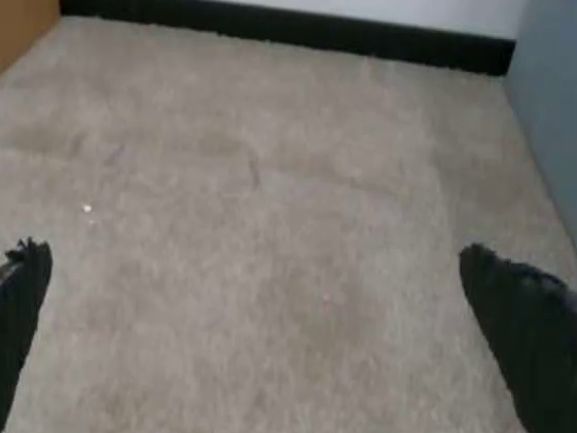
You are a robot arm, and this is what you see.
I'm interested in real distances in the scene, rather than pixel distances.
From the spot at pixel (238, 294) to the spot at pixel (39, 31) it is 64cm.
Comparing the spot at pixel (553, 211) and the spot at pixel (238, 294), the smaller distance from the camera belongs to the spot at pixel (238, 294).
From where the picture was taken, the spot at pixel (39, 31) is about 88cm away.
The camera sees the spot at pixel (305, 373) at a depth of 44cm.
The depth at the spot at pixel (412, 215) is 64cm.
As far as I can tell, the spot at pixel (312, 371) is 45cm from the camera.
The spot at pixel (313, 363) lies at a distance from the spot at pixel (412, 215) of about 24cm.
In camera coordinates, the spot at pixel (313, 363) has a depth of 46cm.
